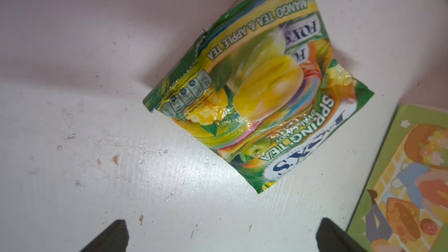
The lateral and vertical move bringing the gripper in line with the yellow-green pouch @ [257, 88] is 27 mm right and 50 mm up.
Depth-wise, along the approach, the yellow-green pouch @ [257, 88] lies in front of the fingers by 62 mm.
